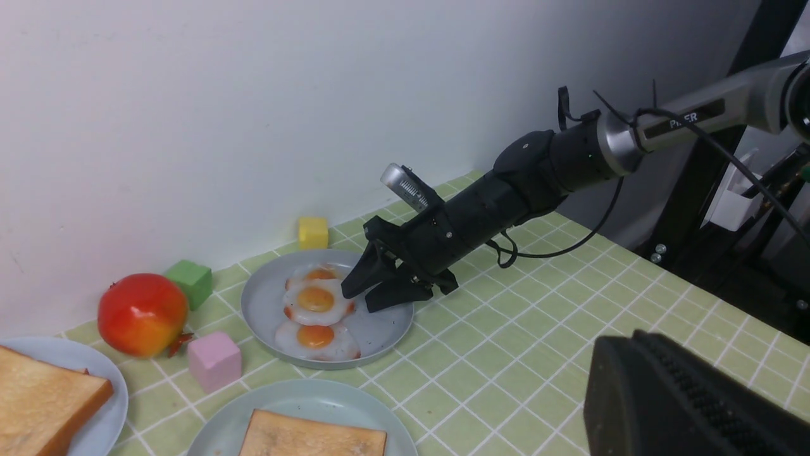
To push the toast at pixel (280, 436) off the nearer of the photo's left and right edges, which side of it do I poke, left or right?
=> right
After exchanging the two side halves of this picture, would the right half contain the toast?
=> yes
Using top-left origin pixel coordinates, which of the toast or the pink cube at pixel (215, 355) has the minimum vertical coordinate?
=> the pink cube
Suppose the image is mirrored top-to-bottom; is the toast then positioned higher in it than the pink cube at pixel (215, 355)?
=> yes
